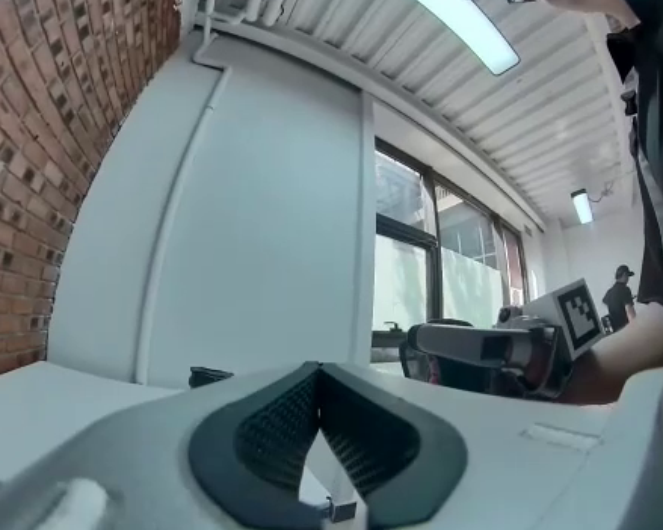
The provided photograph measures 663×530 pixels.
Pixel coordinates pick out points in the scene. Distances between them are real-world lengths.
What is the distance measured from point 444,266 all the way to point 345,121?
1.554 m

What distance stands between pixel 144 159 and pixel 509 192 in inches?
141.37

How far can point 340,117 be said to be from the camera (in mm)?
1309

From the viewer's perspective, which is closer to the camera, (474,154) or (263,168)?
(263,168)

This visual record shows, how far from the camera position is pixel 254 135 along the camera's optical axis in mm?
1001

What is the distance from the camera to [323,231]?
1100mm

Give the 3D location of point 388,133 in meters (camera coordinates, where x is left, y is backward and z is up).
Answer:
(-0.518, -1.800, 1.144)

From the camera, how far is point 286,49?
3.700ft

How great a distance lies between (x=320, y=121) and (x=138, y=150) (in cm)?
99.8

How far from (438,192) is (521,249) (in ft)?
7.565

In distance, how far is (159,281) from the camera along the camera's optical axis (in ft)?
2.336

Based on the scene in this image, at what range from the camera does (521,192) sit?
8.547 ft

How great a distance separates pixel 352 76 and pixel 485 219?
249.7cm

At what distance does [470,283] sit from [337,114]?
2102 millimetres

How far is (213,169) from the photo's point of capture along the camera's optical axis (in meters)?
0.881

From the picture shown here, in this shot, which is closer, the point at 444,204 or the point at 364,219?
the point at 364,219

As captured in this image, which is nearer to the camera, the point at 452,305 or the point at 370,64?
the point at 370,64

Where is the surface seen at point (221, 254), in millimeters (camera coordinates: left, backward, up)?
(442, -851, 40)

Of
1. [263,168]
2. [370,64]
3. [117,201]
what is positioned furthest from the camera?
[370,64]

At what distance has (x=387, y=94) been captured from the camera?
4.840ft

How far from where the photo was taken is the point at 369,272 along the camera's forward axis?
1.166 metres

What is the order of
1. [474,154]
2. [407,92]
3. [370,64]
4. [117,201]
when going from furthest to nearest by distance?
[474,154] > [407,92] > [370,64] > [117,201]

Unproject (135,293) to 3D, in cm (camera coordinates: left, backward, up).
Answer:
(71.7, -66.5, -11.5)
